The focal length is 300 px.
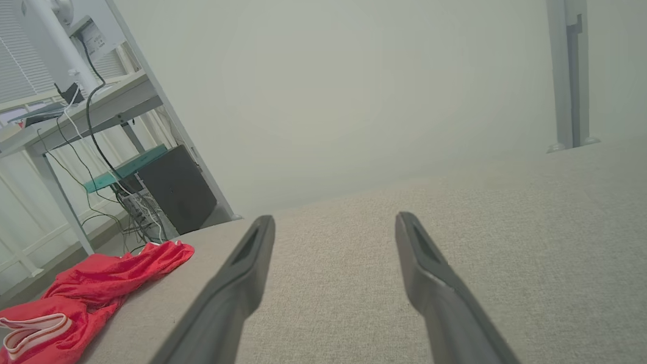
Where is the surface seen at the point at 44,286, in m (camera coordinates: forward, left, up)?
(1.814, 1.730, -0.645)

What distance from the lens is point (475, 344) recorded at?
2.40 inches

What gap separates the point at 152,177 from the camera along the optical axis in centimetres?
153.5

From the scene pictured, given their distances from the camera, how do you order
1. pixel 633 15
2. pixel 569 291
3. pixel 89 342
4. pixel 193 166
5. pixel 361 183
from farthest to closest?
pixel 193 166
pixel 361 183
pixel 633 15
pixel 89 342
pixel 569 291

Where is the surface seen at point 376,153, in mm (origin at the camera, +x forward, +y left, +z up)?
(780, -136, 72)

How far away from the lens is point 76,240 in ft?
7.347

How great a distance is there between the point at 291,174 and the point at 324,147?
0.135m

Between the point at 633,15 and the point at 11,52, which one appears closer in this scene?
the point at 633,15

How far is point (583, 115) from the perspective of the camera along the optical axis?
614mm

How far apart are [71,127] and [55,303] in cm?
94.1

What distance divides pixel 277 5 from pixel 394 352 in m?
0.719

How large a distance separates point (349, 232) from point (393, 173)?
427mm

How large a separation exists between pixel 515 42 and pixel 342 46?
354mm

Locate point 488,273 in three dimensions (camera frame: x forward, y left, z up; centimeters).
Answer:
(25.6, -14.5, -8.0)

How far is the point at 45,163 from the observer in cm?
136.8

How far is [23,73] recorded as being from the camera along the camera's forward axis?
2151 millimetres

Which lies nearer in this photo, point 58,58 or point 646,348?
point 646,348

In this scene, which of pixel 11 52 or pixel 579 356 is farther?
pixel 11 52

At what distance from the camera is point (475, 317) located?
66 millimetres

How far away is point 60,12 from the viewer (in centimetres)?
100.5

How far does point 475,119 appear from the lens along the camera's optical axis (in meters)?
0.679

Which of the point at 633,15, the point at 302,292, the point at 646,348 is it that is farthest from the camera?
the point at 633,15

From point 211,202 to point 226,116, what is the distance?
4.267 ft
